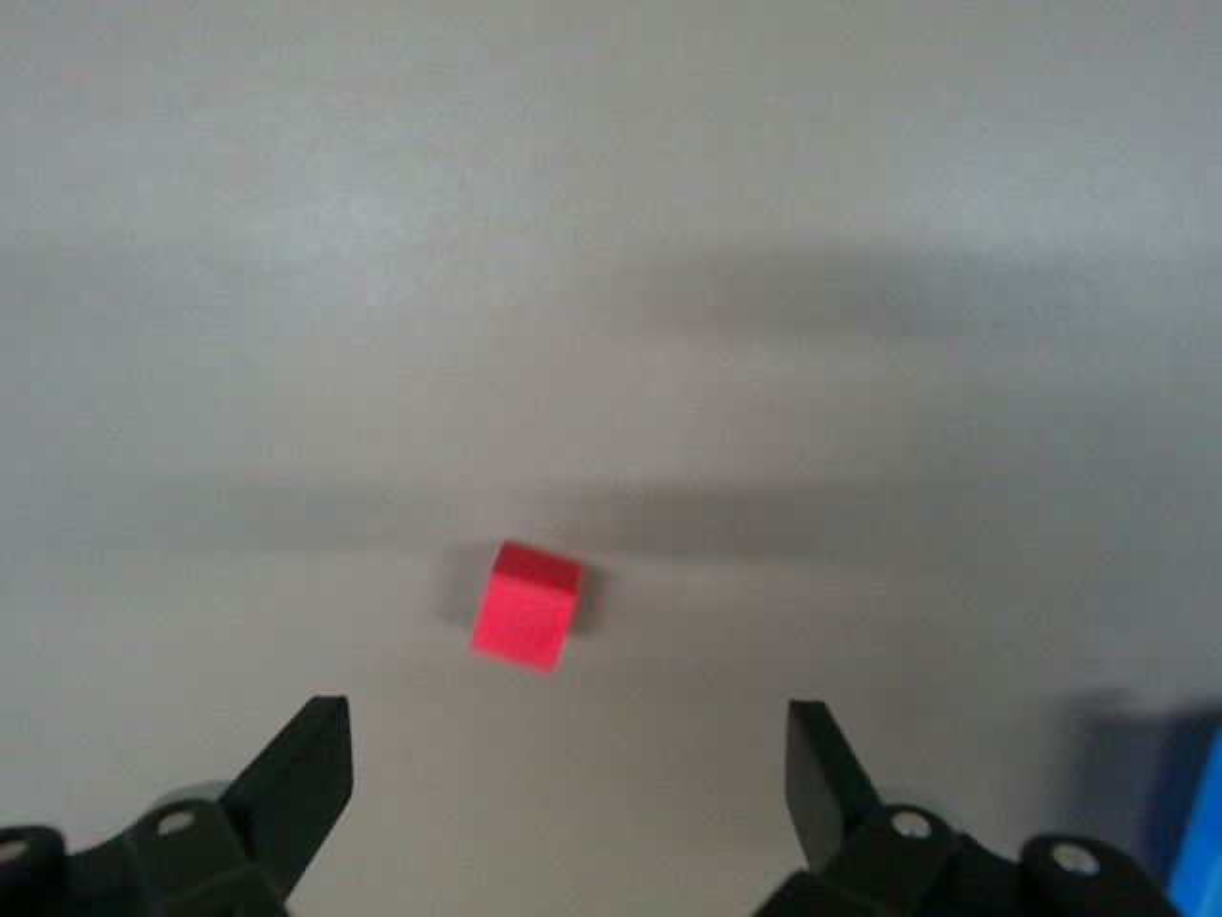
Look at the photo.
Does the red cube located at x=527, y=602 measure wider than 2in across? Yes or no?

no

